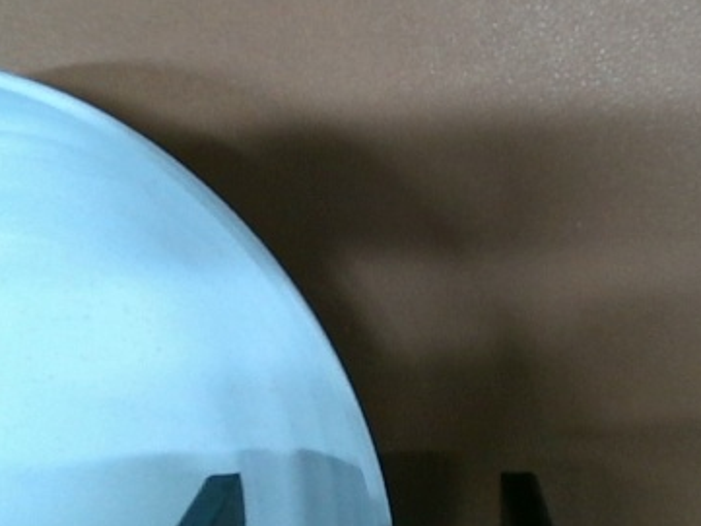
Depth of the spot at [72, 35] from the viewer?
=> roughly 17.7 centimeters
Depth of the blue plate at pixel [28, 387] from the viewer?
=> roughly 19.4 centimeters
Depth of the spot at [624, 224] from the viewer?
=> roughly 15.2 centimeters
